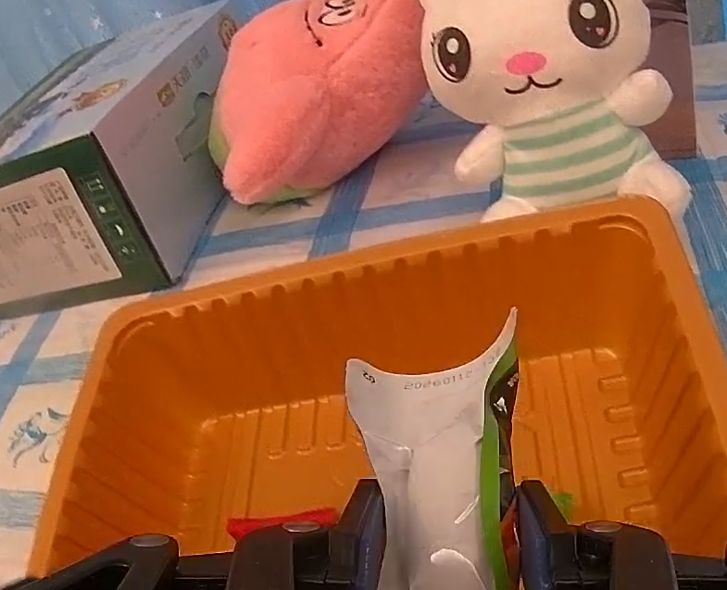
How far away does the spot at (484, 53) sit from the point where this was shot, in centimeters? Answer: 32.4 cm
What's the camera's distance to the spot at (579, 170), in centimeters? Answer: 33.1 cm
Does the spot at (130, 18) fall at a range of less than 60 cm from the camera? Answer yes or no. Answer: No
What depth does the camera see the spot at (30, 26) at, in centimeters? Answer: 86.9 cm
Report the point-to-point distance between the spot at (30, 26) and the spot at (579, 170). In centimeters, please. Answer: 86.7 cm
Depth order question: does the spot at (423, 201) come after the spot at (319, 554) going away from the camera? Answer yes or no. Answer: Yes
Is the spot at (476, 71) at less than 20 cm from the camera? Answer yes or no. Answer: No
